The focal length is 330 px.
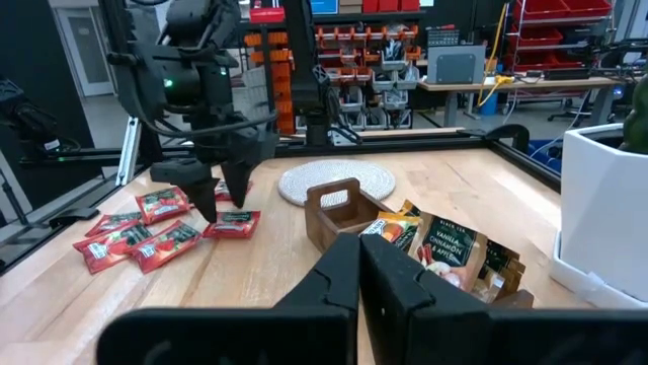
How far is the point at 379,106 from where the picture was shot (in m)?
2.33

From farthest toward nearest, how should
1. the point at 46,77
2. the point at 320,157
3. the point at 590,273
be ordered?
the point at 46,77 → the point at 320,157 → the point at 590,273

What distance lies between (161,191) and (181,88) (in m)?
0.24

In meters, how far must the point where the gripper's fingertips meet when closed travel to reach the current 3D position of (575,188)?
0.28

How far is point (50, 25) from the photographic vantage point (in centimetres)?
239.1

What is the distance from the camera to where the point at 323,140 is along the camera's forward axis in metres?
0.71

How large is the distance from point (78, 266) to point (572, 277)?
51.8cm

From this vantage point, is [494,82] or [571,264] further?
[494,82]

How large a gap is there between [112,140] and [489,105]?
3829 millimetres

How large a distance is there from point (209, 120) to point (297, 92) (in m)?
0.28

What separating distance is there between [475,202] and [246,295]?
0.35 meters

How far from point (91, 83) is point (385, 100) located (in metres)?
3.89

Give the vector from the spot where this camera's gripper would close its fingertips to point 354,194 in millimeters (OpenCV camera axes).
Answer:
(26, -6, 321)

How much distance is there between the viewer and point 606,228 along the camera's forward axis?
26.6 cm

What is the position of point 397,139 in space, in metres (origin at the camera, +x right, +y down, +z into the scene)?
(0.165, -0.104, 0.768)

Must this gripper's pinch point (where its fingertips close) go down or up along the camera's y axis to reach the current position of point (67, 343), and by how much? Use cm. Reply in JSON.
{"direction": "down", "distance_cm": 11.5}

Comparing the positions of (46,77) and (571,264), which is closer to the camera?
(571,264)

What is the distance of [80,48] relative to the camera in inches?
155.72

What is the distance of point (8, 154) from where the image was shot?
201.0 centimetres

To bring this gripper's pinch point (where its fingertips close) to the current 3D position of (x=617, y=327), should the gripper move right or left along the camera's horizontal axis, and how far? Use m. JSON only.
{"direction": "right", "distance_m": 0.022}

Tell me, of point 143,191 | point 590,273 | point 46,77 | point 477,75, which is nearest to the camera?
point 590,273

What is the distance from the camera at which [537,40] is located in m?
3.35

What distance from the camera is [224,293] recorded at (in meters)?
0.33

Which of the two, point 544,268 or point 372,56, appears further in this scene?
point 372,56

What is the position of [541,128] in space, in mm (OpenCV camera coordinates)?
(2221, -578, 3379)

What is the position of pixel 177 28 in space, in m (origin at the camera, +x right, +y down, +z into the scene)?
(-0.172, -0.179, 0.378)

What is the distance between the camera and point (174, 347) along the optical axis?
0.121 ft
